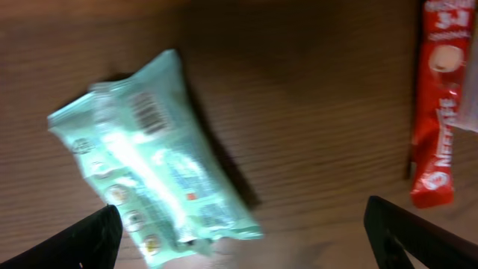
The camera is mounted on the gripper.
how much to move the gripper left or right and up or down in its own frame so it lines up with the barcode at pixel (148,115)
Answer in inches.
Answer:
left: 1.9 in, up: 1.0 in
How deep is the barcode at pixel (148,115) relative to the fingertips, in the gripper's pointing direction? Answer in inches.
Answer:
2.1 in
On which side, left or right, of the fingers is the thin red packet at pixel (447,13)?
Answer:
right
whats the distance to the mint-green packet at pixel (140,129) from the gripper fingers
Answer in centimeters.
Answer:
7.6 cm
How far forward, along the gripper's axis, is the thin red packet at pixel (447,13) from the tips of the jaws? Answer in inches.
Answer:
3.6 in
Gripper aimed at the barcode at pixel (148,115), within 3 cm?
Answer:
no
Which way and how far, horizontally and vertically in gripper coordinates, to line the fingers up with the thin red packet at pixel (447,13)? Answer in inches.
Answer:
right: 5.0 in, up: 3.0 in
